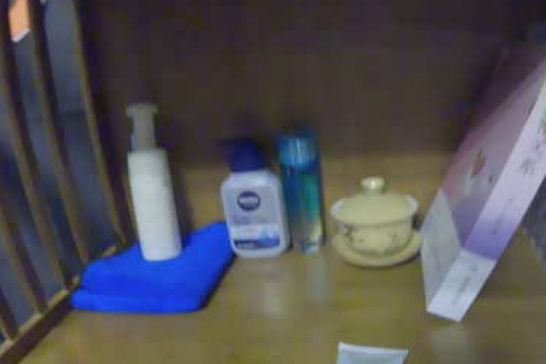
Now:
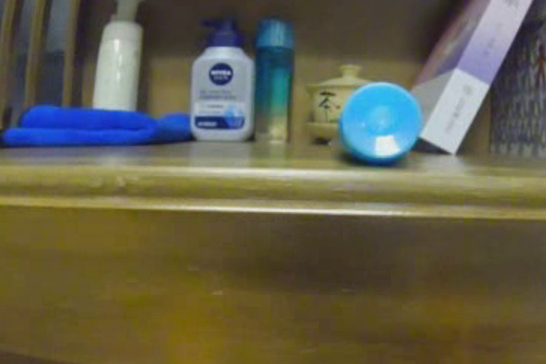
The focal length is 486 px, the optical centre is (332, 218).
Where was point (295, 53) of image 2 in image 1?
[320, 161]
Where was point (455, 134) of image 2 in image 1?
[461, 304]
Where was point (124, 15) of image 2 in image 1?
[143, 141]
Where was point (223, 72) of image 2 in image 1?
[250, 200]
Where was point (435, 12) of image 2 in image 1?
[461, 90]
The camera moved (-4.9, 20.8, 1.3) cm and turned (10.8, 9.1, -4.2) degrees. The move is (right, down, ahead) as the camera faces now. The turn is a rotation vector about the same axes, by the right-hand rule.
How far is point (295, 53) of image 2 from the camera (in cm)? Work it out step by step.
Same point in image 1: (320, 161)
Lens distortion: too large to triangulate
Depth by eye ≈ 46.4 cm
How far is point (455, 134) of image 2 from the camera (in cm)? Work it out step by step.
Same point in image 1: (461, 304)
Lens distortion: too large to triangulate
Depth by eye ≈ 32.0 cm
